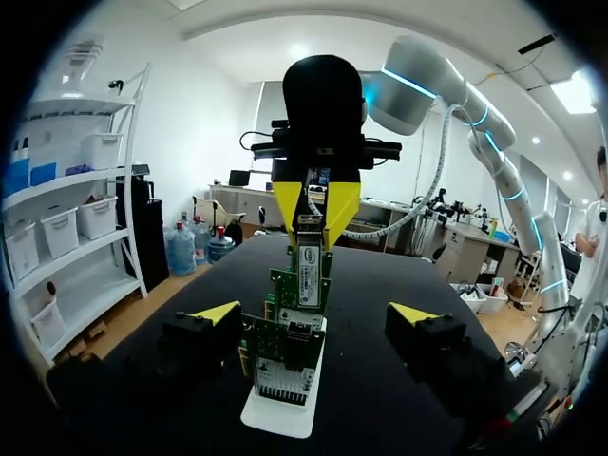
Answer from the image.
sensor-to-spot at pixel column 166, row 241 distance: 1.5 m.
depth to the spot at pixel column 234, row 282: 0.4 m.
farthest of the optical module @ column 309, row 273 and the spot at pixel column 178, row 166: The spot at pixel column 178, row 166.
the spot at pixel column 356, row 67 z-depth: 1.9 m.
